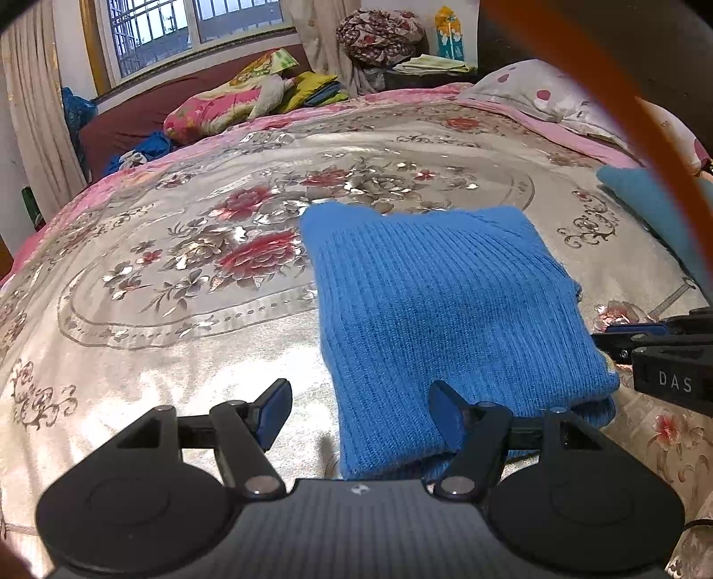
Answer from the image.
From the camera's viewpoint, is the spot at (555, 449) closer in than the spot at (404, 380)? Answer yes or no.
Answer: Yes.
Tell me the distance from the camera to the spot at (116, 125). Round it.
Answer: 145 centimeters.
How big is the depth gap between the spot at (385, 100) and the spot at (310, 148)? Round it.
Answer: 40 centimeters.
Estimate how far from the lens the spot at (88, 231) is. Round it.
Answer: 54 centimeters.
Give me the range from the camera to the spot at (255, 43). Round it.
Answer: 155 centimeters.
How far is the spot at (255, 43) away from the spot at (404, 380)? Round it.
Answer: 234 centimeters.
